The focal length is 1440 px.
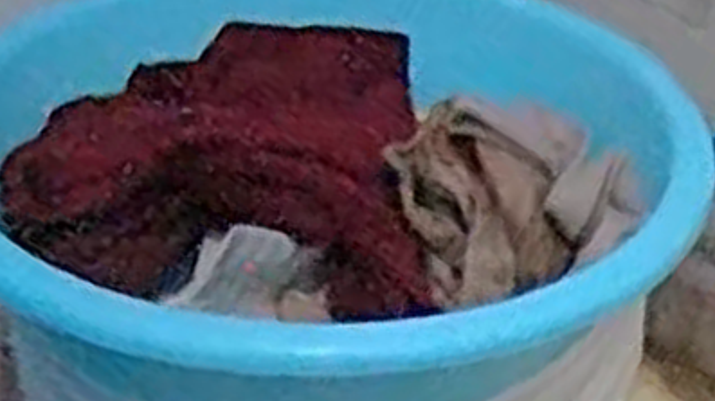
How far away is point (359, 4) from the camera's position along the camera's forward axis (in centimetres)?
78.4

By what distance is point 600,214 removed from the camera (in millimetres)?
611

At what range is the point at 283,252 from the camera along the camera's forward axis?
65.3cm

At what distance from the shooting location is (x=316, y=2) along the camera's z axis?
0.79m

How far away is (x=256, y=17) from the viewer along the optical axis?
0.79 meters

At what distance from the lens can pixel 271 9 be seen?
2.548ft

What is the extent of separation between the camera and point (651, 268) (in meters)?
0.56

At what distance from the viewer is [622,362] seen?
0.65 meters

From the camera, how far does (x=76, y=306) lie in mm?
513
